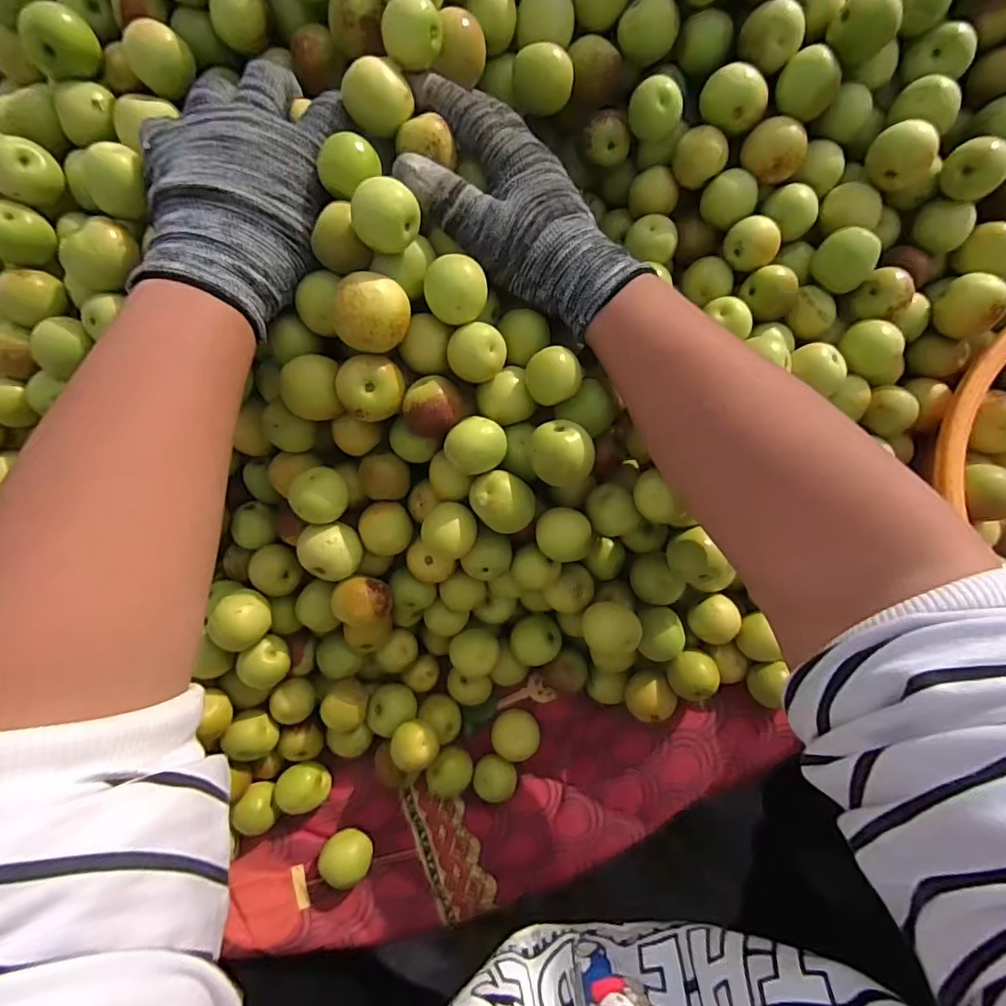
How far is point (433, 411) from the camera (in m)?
0.28
